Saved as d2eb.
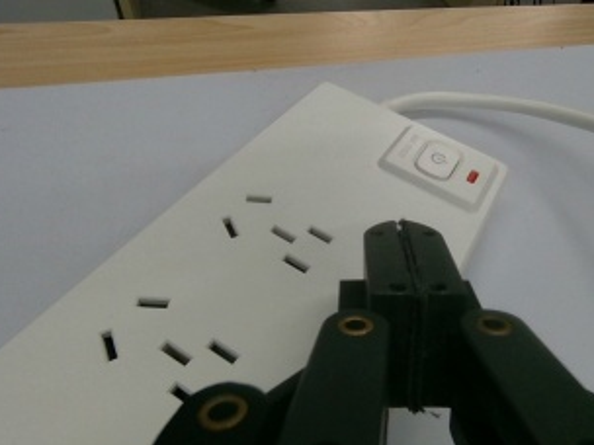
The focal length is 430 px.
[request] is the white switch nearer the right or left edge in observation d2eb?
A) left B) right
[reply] B
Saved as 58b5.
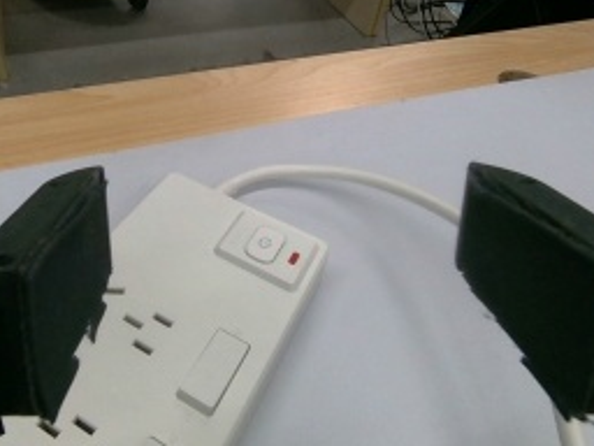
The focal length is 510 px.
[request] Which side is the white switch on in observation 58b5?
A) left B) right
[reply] A
